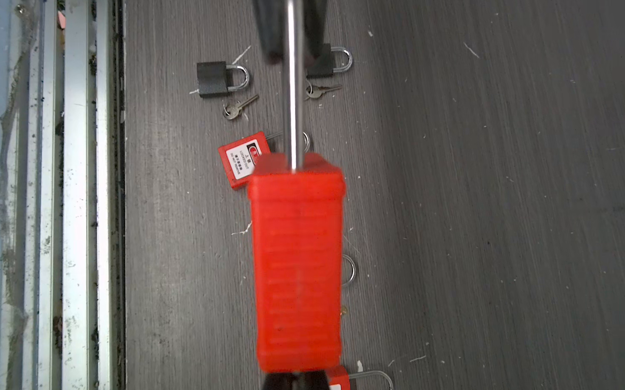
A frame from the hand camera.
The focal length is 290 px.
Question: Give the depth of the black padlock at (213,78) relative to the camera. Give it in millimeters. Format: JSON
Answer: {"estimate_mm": 273}

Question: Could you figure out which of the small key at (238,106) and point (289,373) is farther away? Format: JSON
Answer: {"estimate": "small key at (238,106)"}

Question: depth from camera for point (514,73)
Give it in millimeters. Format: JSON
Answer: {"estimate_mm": 336}

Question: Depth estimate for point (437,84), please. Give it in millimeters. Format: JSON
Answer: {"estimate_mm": 320}

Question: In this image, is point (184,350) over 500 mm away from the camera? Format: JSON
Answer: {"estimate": false}

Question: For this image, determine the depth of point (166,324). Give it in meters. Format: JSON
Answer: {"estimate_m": 0.255}

